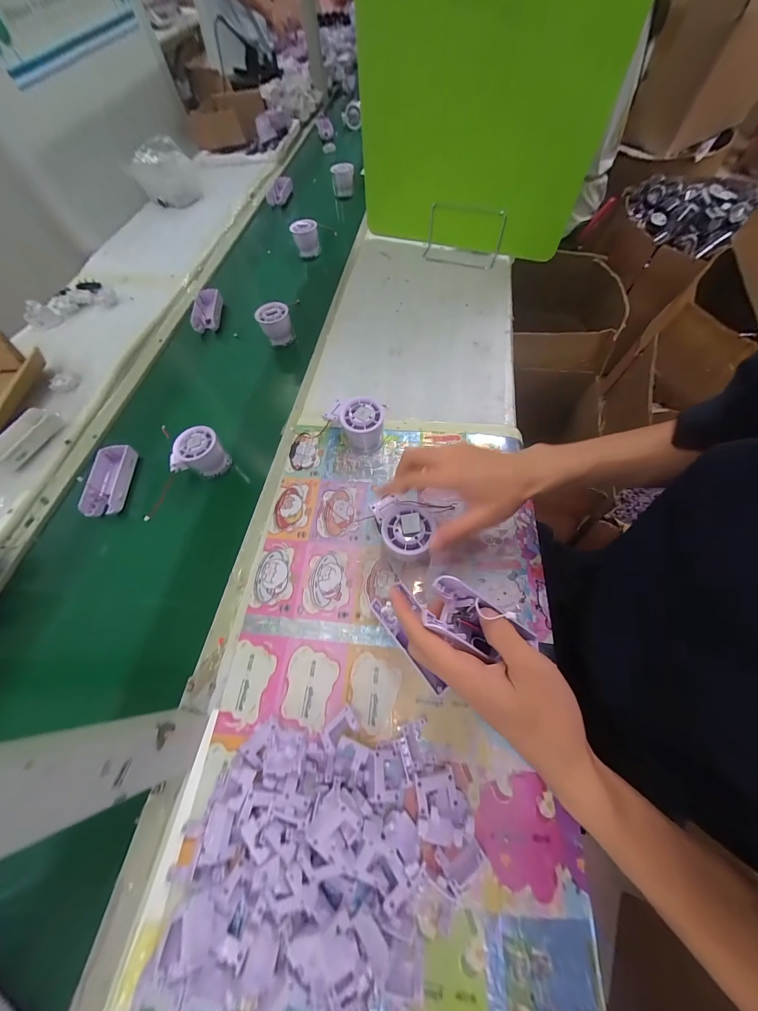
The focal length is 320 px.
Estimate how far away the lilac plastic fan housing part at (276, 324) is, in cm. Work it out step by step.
Edge pixels: (270, 302), (280, 346)
True size ≈ 8.5 cm
Apparent size = √((280 - 270)² + (346 - 302)²) = 45 px
Distance = focal length × true size / apparent size = 320 × 8.5 / 45 = 60.4 cm
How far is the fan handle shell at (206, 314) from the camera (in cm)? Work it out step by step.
Edge pixels: (209, 287), (202, 335)
True size ≈ 9.7 cm
Apparent size = √((209 - 202)² + (335 - 287)²) = 49 px
Distance = focal length × true size / apparent size = 320 × 9.7 / 49 = 63.3 cm
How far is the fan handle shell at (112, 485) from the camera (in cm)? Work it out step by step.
Edge pixels: (121, 445), (97, 518)
True size ≈ 11.3 cm
Apparent size = √((121 - 97)² + (518 - 445)²) = 77 px
Distance = focal length × true size / apparent size = 320 × 11.3 / 77 = 47.0 cm
